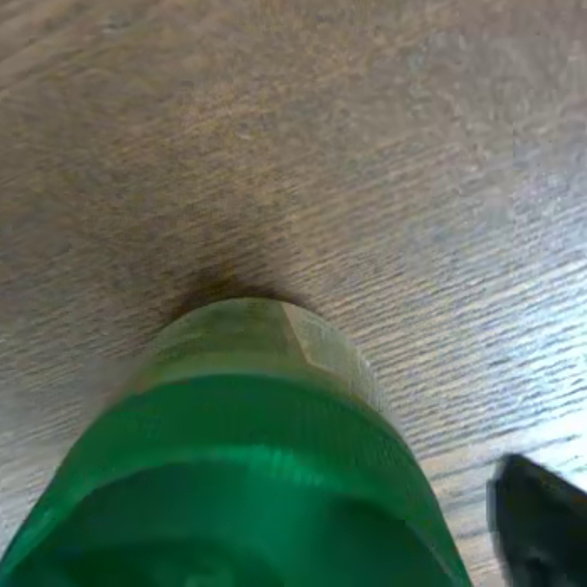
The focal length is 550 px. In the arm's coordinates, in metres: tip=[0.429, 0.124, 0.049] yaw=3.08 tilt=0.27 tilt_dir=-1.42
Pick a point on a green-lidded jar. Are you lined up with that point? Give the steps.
Green-lidded jar: at (237, 483)
Going straight down, the gripper lands at: (251, 377)
Gap right in the image: about 0.001 m
Gap up in the image: about 0.014 m (measured parallel to the ground, though from here the point appears below the landing spot)
Image right, in the arm's axes = (cos(yaw), sin(yaw)) = (cos(3.08), sin(3.08)) = (-0.998, 0.062)
Image up, in the arm's axes = (-sin(yaw), cos(yaw)) = (-0.062, -0.998)
Move = gap right * image right + gap up * image up = 0.001 * (-0.998, 0.062) + 0.014 * (-0.062, -0.998) = (-0.002, -0.014) m
Target = tip + move = (0.429, 0.124) + (-0.002, -0.014) = (0.427, 0.110) m
Length of the move = sqrt((-0.002)^2 + (-0.014)^2) = 0.014 m
Lined up (within 0.02 m)? 0.014 < 0.02, so yes
